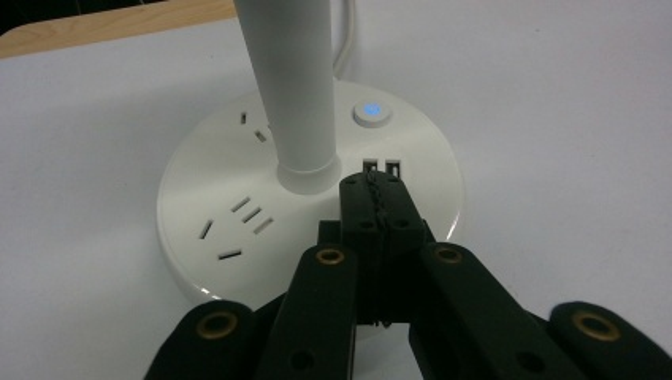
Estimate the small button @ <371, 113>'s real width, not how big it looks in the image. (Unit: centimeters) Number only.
1.5

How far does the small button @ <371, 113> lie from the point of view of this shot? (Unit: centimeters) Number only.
14.6

